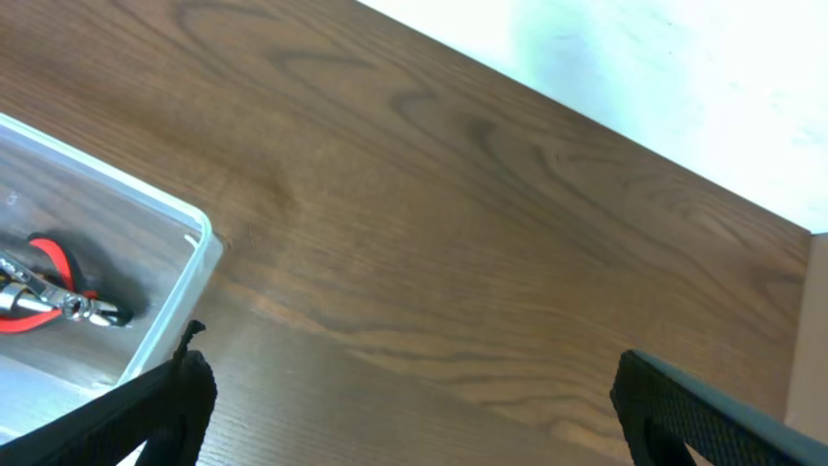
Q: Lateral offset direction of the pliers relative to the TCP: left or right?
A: Left
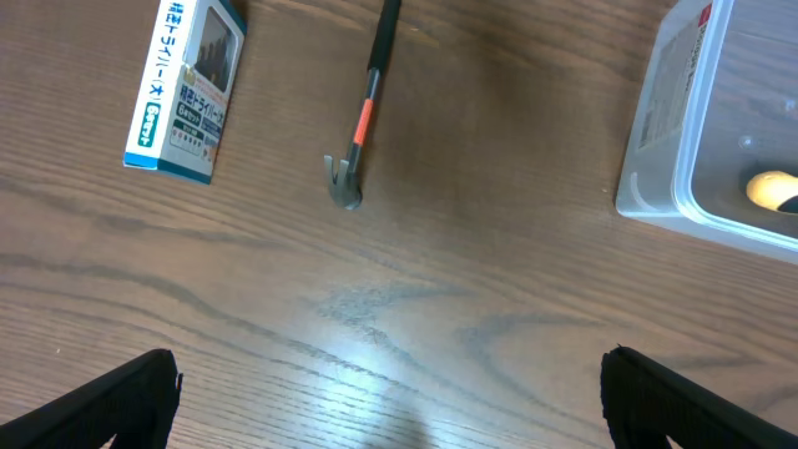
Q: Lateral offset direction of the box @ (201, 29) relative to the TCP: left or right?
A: Left
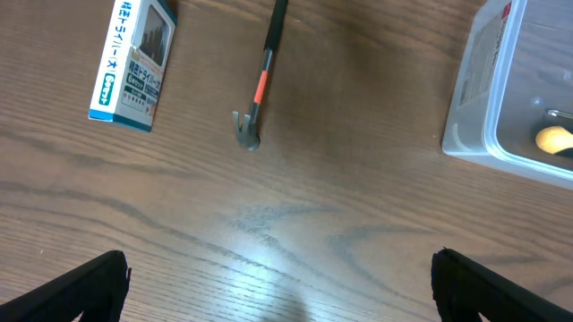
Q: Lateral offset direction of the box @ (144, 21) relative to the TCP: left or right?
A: Left
